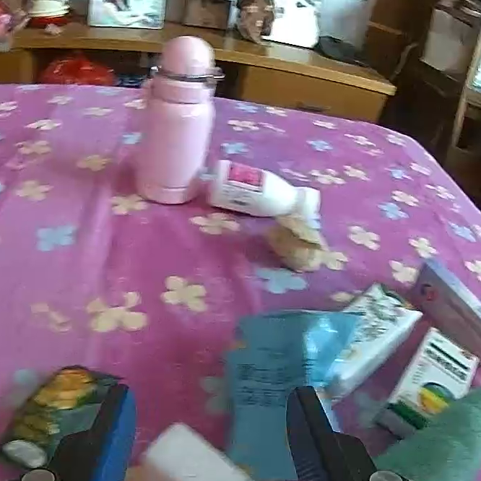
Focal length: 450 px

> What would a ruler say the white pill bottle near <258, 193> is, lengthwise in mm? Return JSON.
{"answer_mm": 117}
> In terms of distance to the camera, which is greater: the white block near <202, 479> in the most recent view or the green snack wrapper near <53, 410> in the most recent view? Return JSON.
{"answer": "green snack wrapper"}
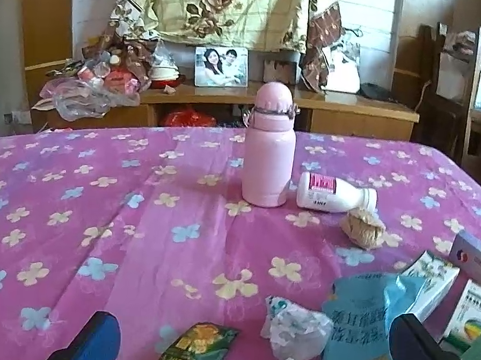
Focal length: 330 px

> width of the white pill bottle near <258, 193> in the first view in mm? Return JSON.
{"answer_mm": 48}
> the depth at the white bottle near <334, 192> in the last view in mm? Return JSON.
{"answer_mm": 434}
